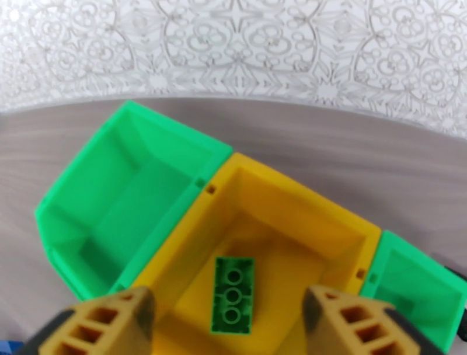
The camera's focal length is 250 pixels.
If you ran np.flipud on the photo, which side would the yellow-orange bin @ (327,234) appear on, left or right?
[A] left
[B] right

[B]

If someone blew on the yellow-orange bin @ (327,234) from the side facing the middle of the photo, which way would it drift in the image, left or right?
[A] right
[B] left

[A]

